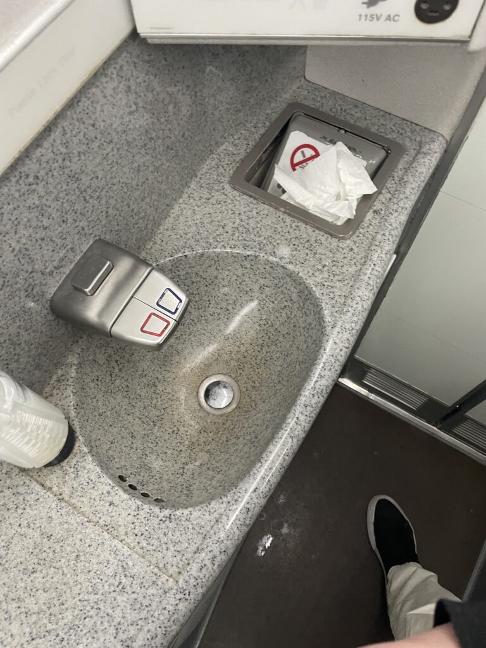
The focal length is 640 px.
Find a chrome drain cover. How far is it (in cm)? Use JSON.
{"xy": [218, 394], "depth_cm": 78.8}
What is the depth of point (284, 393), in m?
0.766
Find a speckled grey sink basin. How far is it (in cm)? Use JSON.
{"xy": [167, 380], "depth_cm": 77.8}
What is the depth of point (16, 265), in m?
0.628
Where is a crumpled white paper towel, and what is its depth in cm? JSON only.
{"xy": [328, 185], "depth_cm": 79.4}
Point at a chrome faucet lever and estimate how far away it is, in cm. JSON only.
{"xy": [120, 297], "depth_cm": 69.2}
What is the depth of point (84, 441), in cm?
67.7
